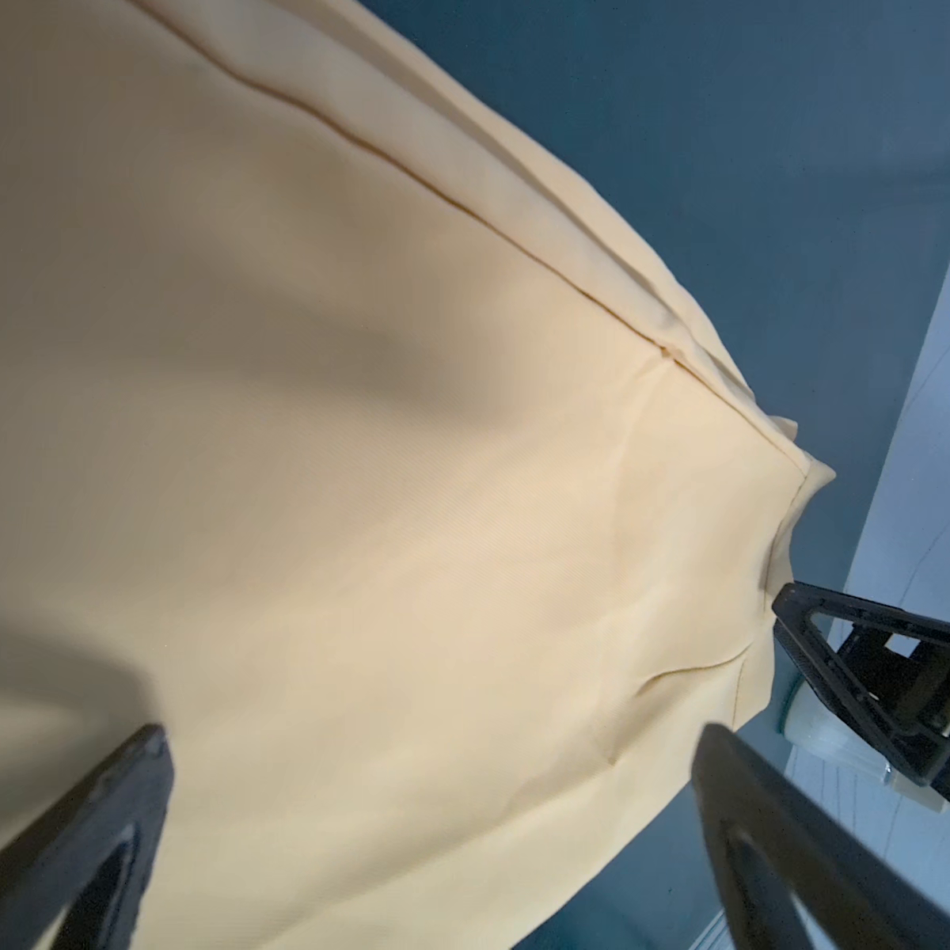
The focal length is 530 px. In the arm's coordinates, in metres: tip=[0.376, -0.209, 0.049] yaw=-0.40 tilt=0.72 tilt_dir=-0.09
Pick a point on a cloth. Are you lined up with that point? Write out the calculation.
Cloth: at (208, 404)
Where the gripper would land, going straight down: (325, 671)
Gap right in the picture ≈ -0.018 m
Gap up in the picture ≈ 0.058 m
Picture right, in the arm's axes = (cos(yaw), sin(yaw)) = (cos(-0.40), sin(-0.40)) = (0.921, -0.389)
Picture up, in the arm's axes = (-sin(yaw), cos(yaw)) = (0.389, 0.921)
Move = gap right * picture right + gap up * picture up = -0.018 * (0.921, -0.389) + 0.058 * (0.389, 0.921) = (0.006, 0.060) m
New position = tip + move = (0.376, -0.209) + (0.006, 0.060) = (0.382, -0.149) m
Distance to move = sqrt(0.006^2 + 0.060^2) = 0.060 m
Lined up (within 0.02 m)? 0.060 >= 0.02, so no
